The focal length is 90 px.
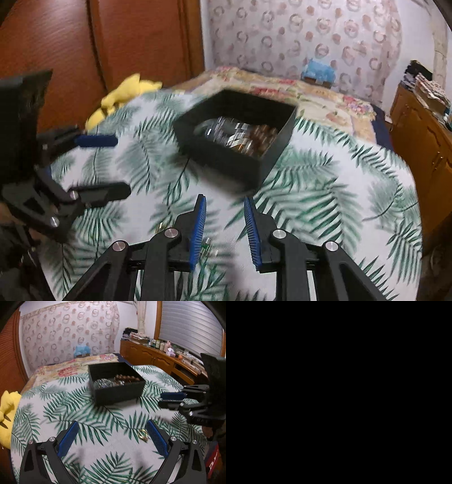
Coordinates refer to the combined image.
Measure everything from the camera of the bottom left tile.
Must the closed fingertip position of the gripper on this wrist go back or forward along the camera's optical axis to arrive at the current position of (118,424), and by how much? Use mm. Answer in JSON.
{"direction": "forward", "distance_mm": 47}

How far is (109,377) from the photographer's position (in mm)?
295

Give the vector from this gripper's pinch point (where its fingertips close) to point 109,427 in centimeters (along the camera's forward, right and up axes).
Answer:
(4.1, -0.8, -2.9)

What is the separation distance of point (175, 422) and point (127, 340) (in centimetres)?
211.0

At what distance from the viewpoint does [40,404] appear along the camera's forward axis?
0.193 meters

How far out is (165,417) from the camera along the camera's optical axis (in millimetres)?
195

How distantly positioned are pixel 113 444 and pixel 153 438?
0.086m

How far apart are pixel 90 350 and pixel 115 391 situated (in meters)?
2.006

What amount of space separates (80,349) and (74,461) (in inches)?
80.72

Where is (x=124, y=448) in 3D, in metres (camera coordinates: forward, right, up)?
(0.140, 0.021, -0.097)

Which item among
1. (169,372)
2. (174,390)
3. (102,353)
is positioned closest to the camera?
(174,390)

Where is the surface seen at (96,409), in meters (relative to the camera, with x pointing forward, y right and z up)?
(0.203, -0.039, -0.030)

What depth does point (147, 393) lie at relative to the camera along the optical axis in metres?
0.259

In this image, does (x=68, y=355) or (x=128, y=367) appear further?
(x=68, y=355)

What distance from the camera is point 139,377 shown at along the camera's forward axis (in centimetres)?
22.2

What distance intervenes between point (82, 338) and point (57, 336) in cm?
58.9

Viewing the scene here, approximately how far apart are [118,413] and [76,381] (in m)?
0.183

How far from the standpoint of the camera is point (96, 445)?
14.1cm

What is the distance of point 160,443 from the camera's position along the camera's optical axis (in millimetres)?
69

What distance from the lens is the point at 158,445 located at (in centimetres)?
7.1

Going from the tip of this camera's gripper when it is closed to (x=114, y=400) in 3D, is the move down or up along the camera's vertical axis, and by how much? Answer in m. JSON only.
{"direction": "up", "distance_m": 0.024}

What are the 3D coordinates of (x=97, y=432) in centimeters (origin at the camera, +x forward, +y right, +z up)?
(16.1, -3.1, -7.2)

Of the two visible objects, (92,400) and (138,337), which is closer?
(92,400)

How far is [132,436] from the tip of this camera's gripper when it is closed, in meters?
0.067

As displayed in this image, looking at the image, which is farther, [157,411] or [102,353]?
[102,353]

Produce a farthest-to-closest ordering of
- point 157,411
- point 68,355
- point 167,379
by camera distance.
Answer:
point 68,355, point 167,379, point 157,411

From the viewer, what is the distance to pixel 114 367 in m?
0.283
